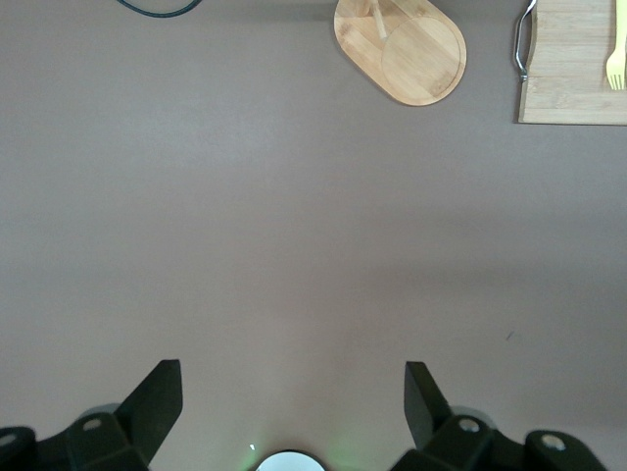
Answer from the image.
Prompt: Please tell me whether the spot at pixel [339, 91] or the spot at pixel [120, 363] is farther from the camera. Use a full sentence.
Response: Comparing the spot at pixel [339, 91] with the spot at pixel [120, 363], the object at greater depth is the spot at pixel [120, 363].

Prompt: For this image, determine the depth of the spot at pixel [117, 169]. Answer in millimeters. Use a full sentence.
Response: From the look of it, the spot at pixel [117, 169] is 637 mm from the camera.

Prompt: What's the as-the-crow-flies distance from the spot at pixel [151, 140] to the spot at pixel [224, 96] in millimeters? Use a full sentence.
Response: The real-world distance between the spot at pixel [151, 140] and the spot at pixel [224, 96] is approximately 144 mm.

